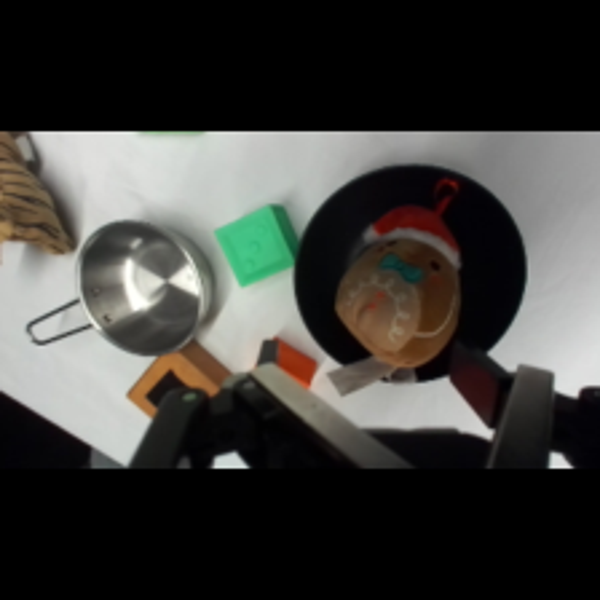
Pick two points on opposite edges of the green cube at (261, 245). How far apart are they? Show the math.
Actual size: about 5.4 cm
Edges: (246, 215), (274, 272)
Size in pixels = sqrt((274 - 246)^2 + (272 - 215)^2) = 64 px
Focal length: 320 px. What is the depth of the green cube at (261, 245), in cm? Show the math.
Depth = focal length * actual size / size in pixels = 320 * 5.4 / 64 = 27.0 cm
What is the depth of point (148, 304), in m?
0.362
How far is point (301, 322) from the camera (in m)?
0.344
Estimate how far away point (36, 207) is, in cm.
30.4
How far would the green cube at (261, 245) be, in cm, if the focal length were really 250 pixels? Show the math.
Depth = focal length * actual size / size in pixels = 250 * 5.4 / 64 = 21.1 cm
